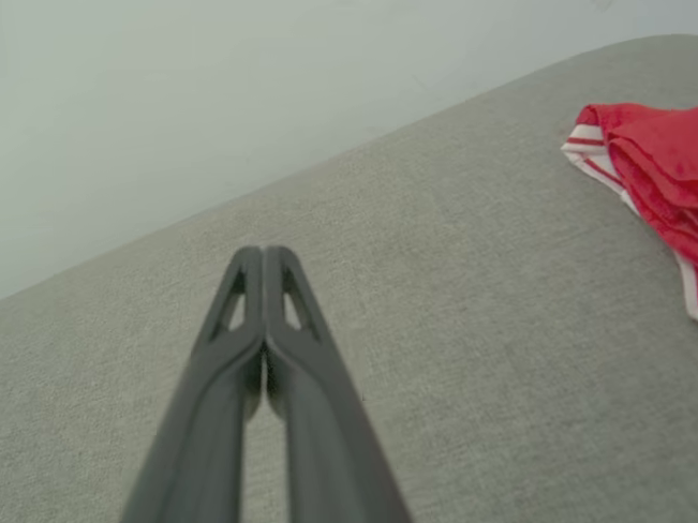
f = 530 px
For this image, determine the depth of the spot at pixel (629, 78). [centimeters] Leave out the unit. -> 41
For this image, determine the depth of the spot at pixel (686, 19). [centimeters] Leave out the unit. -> 65
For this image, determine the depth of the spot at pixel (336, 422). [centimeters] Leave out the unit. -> 7
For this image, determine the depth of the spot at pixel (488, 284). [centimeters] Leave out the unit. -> 28
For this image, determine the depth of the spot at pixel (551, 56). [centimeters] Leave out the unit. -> 65
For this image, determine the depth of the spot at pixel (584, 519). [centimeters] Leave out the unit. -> 19
